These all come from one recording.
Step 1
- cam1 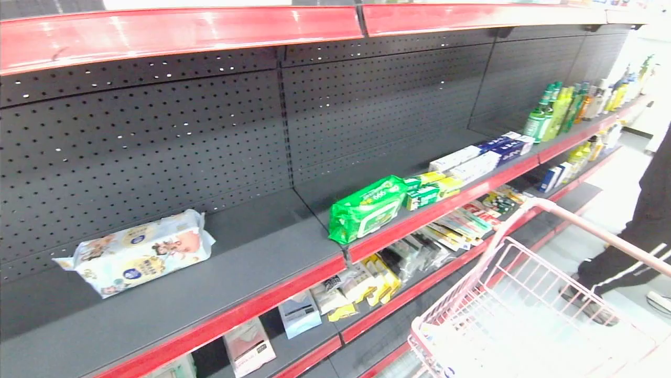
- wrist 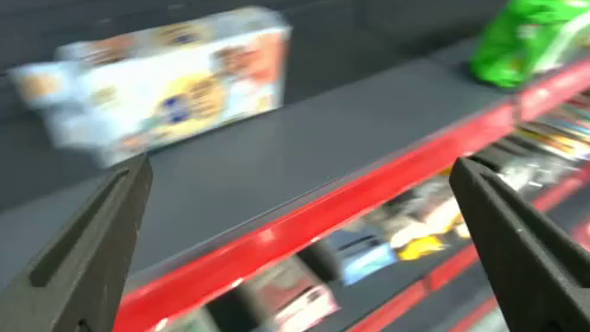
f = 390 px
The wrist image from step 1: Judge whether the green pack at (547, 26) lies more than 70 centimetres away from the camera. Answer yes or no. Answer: no
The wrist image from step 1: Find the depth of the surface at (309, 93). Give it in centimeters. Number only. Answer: 51.4
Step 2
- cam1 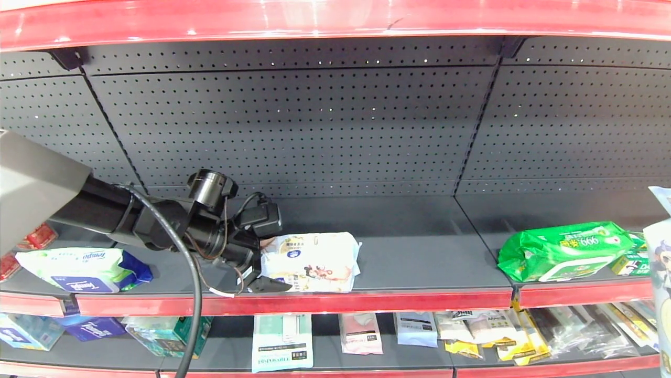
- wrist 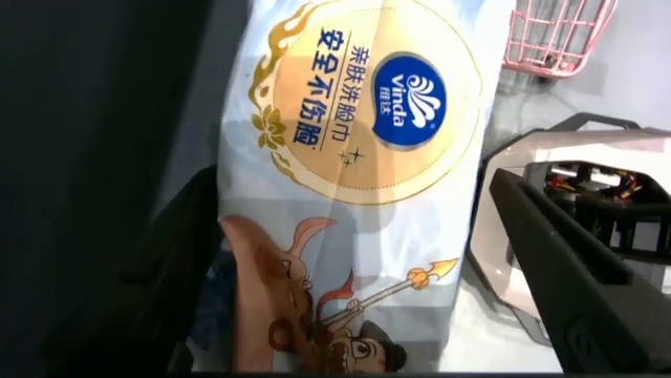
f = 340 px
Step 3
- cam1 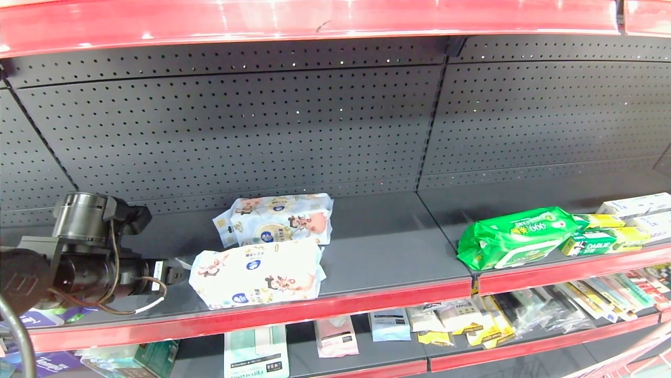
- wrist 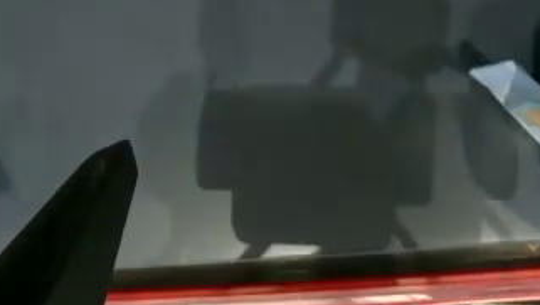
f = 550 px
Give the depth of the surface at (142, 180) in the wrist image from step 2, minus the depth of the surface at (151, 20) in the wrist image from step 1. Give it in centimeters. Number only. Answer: -28.4
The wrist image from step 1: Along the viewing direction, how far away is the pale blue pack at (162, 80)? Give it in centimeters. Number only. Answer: 36.9
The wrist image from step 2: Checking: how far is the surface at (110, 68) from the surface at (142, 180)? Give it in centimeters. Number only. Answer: 7.6
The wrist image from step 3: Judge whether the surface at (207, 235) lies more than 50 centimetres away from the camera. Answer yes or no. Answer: no
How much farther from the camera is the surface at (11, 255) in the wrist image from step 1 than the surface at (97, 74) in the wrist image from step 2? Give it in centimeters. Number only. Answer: 9.4
